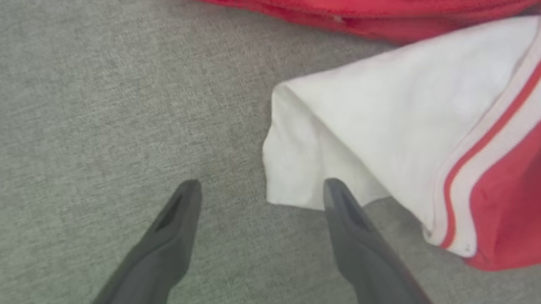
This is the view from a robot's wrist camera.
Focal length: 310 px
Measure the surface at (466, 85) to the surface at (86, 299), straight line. Close to 16.1 centimeters.
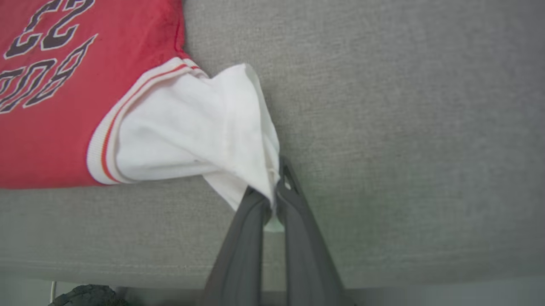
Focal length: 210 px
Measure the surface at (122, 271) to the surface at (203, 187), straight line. Close to 8.9 centimeters.
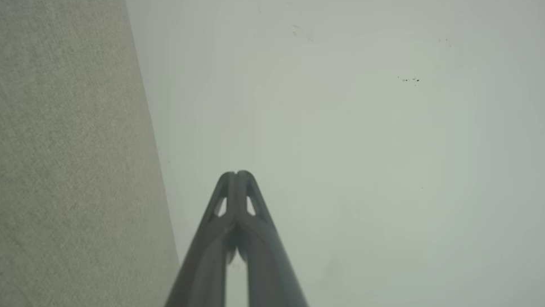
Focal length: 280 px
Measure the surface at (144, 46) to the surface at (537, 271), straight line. Close to 133.1 centimeters.
